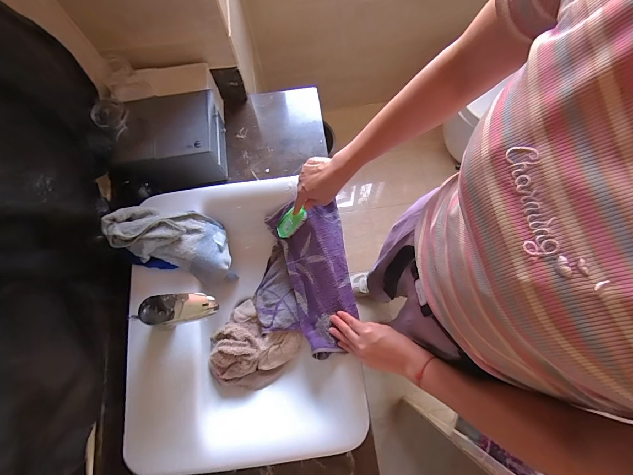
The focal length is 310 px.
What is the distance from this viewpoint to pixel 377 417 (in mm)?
1225

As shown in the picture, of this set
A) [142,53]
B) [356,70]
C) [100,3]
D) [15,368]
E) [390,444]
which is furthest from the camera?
[356,70]

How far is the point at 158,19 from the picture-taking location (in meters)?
0.625

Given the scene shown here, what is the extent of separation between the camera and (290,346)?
0.635 meters

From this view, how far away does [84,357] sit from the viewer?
48.9cm

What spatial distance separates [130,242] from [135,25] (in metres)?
0.454

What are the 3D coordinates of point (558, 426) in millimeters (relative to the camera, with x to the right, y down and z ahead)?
(243, 191, 311)

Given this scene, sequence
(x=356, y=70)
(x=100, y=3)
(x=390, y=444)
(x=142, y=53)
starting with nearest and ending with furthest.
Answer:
1. (x=100, y=3)
2. (x=142, y=53)
3. (x=390, y=444)
4. (x=356, y=70)

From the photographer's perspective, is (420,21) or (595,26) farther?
(420,21)

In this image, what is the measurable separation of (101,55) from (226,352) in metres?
0.710

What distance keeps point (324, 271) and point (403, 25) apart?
3.495ft

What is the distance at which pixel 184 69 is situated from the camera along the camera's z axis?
0.725m

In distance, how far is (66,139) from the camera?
0.504m

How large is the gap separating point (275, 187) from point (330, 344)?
13.62 inches

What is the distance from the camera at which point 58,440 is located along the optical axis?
0.461 meters

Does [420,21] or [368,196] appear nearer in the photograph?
[420,21]

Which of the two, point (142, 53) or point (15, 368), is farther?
point (142, 53)

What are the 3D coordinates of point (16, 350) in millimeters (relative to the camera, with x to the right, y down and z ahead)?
(-362, 136, 365)

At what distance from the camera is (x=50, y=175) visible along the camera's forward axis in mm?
449

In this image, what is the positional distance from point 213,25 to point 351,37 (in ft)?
2.292

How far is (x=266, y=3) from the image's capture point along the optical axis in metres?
1.022

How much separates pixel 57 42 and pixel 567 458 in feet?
2.948

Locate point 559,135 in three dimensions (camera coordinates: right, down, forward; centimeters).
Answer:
(14.5, -6.1, 18.6)
